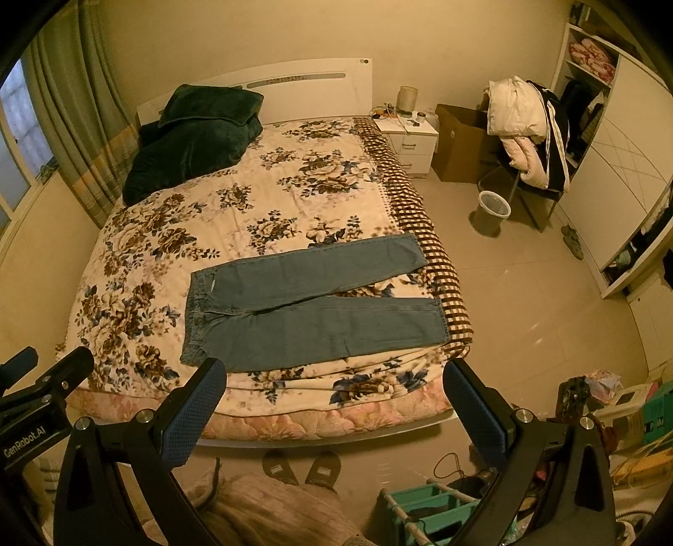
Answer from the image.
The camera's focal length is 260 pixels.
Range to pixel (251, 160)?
roughly 140.6 cm
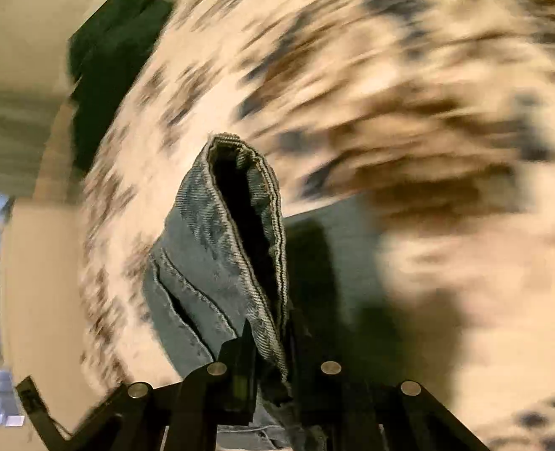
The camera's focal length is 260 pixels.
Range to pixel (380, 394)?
roughly 6.0 cm
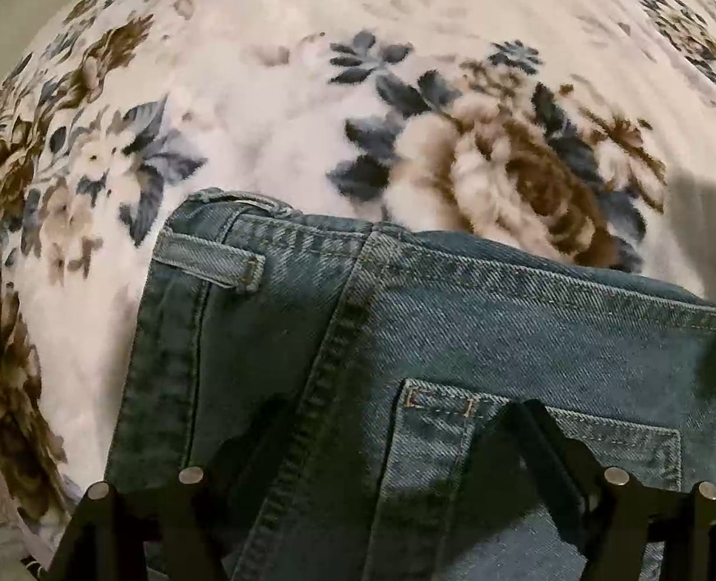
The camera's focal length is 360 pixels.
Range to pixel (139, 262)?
roughly 13.8 cm
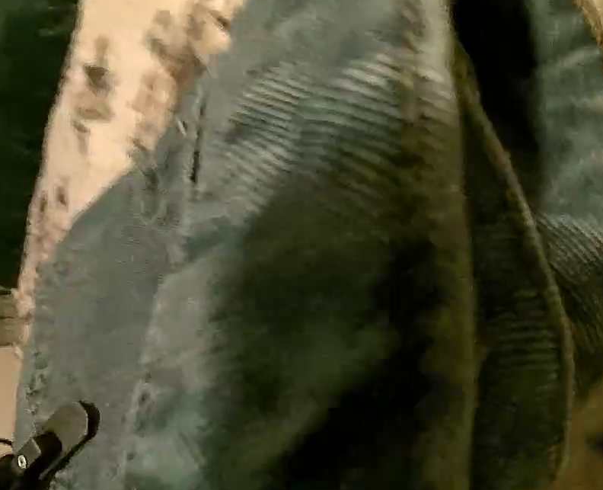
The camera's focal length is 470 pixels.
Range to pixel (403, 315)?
roughly 6.4 cm
